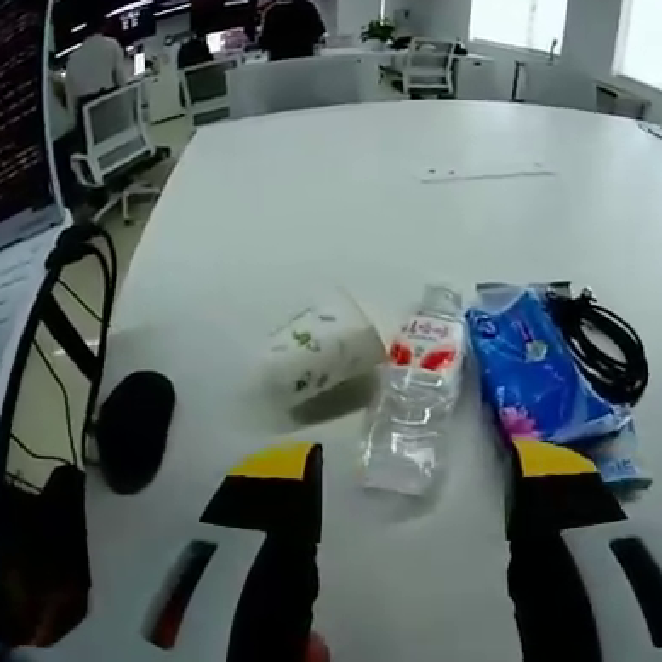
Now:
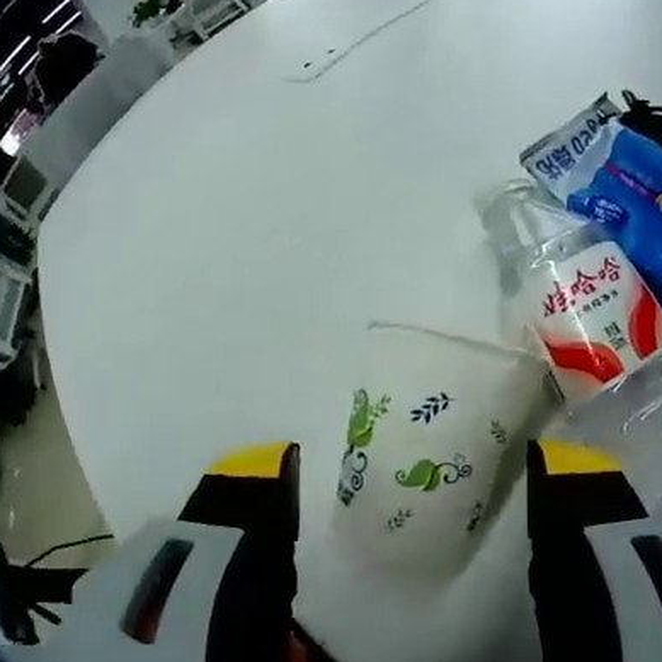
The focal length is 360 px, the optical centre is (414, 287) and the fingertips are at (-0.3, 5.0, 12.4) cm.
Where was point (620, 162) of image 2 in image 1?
[520, 311]
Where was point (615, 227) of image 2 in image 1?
[483, 335]
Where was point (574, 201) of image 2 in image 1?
[473, 312]
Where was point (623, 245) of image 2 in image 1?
[479, 345]
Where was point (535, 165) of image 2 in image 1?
[481, 294]
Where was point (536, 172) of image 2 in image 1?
[480, 297]
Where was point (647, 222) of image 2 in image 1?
[506, 345]
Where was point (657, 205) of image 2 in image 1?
[526, 344]
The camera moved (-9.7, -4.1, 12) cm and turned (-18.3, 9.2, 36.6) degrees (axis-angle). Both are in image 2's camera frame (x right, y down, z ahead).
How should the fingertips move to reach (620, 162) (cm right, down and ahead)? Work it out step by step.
Match in image 1: (520, 311)
Lens distortion: too large to triangulate
Depth by eye ≈ 15.5 cm
Right of the camera ≈ 10.6 cm
Down from the camera ≈ -6.4 cm
Offset = (right, down, depth) − fingertips = (10.6, -6.4, 15.5) − (-0.3, 5.0, 12.4) = (10.9, -11.4, 3.1) cm
Would closing now pinch that exact spot? no
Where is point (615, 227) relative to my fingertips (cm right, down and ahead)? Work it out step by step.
Match in image 1: (483, 335)
Lens distortion: too large to triangulate
Depth by eye ≈ 14.8 cm
Right of the camera ≈ 9.4 cm
Down from the camera ≈ -2.8 cm
Offset = (right, down, depth) − fingertips = (9.4, -2.8, 14.8) − (-0.3, 5.0, 12.4) = (9.7, -7.8, 2.4) cm
Would closing now pinch that exact spot? no
